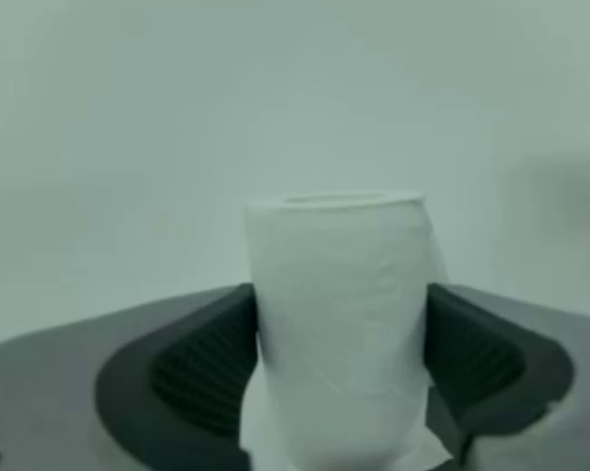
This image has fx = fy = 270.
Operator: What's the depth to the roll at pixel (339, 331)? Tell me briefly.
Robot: The camera is separated from the roll at pixel (339, 331) by 8.1 centimeters.
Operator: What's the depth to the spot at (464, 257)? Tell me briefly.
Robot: The camera is separated from the spot at (464, 257) by 21.4 centimeters.
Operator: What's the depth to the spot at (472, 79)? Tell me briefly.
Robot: The camera is separated from the spot at (472, 79) by 20.4 centimeters.
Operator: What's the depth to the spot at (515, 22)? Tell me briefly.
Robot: The camera is separated from the spot at (515, 22) by 19.9 centimeters.
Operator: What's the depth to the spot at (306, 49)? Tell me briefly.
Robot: The camera is separated from the spot at (306, 49) by 20.0 centimeters.
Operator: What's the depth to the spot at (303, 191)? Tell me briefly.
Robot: The camera is separated from the spot at (303, 191) by 20.8 centimeters.
